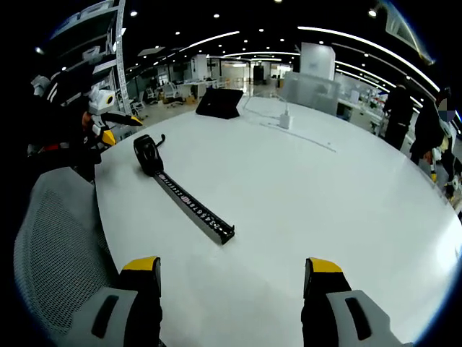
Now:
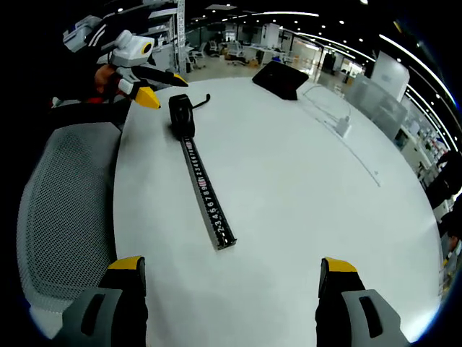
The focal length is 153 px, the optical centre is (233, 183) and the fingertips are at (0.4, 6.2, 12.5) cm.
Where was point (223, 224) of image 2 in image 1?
[217, 221]
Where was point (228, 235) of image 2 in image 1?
[226, 228]
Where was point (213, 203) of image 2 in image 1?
[201, 210]
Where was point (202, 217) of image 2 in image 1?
[196, 225]
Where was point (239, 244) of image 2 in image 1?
[238, 233]
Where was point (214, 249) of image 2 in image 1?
[216, 245]
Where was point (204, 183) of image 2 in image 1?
[187, 199]
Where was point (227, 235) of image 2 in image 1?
[224, 228]
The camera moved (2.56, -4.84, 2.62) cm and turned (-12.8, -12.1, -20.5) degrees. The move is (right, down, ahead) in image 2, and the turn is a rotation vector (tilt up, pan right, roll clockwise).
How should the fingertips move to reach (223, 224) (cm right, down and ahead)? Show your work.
Same point in image 1: (217, 221)
Lens distortion: small
Corrected for the turn = (217, 221) rotated by (12.8, 12.1, 20.5) degrees = (243, 184)
Shift in y = 184 - 224 = -40 px
Pixels from centre = 184 - 183 = 1 px
Depth = (focal length * move down - pixels from centre * move ahead) / shift = (153 * (-4.84) - 1 * 2.62) / (-40) = (-740.52 - 2.62) / (-40) = -743.14 / (-40) = 18.6 cm
Right of the camera = (x - centre x) * depth / focal length = (223 - 233) * 18.6 / 153 = -1.2 cm
Down from the camera = (y - centre y) * depth / focal length = (224 - 183) * 18.6 / 153 = 5.0 cm
From the fingertips = (right, down, depth) - fingertips = (-1.2, 5.0, 18.6) - (0.4, 6.2, 12.5) = (-1.6, -1.2, 6.1) cm
Between the fingers? no
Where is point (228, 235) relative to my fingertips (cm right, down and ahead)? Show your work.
Same point in image 1: (226, 228)
Lens distortion: small
Corrected for the turn = (226, 228) rotated by (12.8, 12.1, 20.5) degrees = (249, 194)
Shift in y = 194 - 235 = -41 px
Pixels from centre = 194 - 183 = 11 px
Depth = (focal length * move down - pixels from centre * move ahead) / shift = (153 * (-4.84) - 11 * 2.62) / (-41) = (-740.52 - 28.82) / (-41) = -769.34 / (-41) = 18.8 cm
Right of the camera ≈ -0.6 cm
Down from the camera ≈ 6.7 cm
From the fingertips = (right, down, depth) - fingertips = (-0.6, 6.7, 18.8) - (0.4, 6.2, 12.5) = (-1.0, 0.5, 6.3) cm
Between the fingers? no
